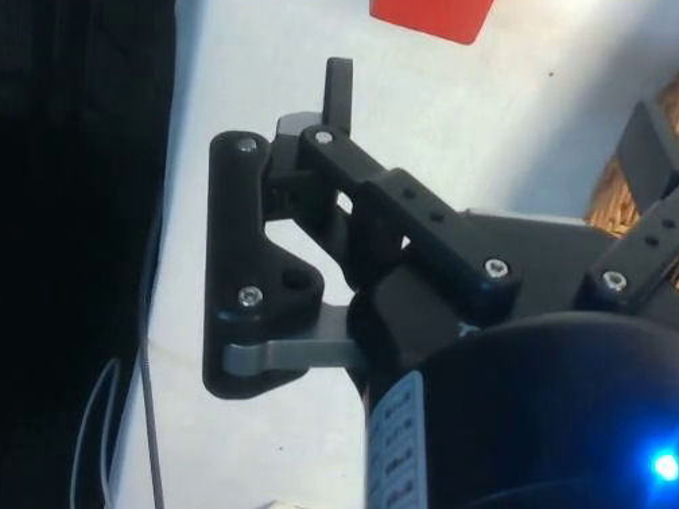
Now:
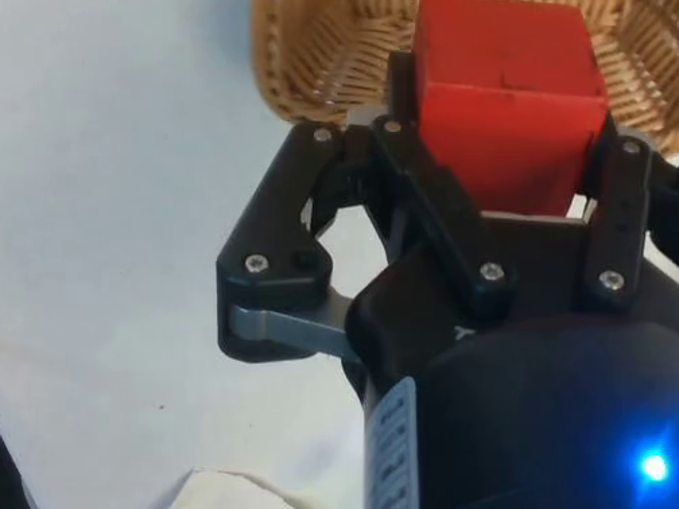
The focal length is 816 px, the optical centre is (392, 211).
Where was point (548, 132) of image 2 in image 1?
out of view
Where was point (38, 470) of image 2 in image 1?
[141, 479]
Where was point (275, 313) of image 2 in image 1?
moved
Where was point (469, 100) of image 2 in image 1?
out of view
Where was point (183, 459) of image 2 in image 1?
[272, 492]
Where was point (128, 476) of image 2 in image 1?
[216, 496]
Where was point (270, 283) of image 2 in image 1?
moved
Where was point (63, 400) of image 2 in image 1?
[203, 428]
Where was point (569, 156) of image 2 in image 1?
out of view
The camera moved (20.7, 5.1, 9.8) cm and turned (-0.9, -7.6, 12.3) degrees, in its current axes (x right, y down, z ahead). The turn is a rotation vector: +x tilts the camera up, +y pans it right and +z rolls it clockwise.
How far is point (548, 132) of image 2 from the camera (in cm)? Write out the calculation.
In image 1: out of view, so can't triangulate
Depth: about 19.0 cm
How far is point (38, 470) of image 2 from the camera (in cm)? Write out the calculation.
In image 1: (141, 479)
Lens distortion: small
With the camera's turn undone = (141, 479) rotated by (0.9, 7.6, -12.3) degrees = (314, 492)
Shift in x = 314 - 38 = 276 px
Pixels from centre = 314 - 392 = -78 px
Depth = (focal length * move right - pixels from centre * move ahead) / shift = (816 * 20.7 - (-78) * 9.8) / 276 = (16891.2 - (-764.4)) / 276 = 17655.6 / 276 = 64.0 cm
